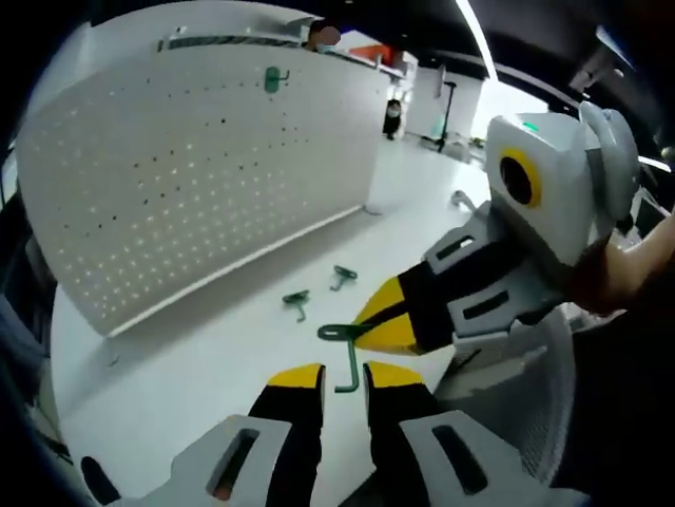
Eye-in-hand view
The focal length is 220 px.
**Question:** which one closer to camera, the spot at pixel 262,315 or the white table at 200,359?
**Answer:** The white table at 200,359 is closest.

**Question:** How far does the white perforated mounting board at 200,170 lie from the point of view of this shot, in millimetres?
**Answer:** It's 247 millimetres away.

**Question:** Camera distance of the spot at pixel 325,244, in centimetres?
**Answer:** Estimated at 46.9 centimetres.

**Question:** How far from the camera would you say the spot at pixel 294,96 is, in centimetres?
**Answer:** Approximately 28.6 centimetres.

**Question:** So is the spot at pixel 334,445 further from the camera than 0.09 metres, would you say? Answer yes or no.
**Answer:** yes

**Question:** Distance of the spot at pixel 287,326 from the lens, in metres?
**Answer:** I'd estimate 0.309 metres.

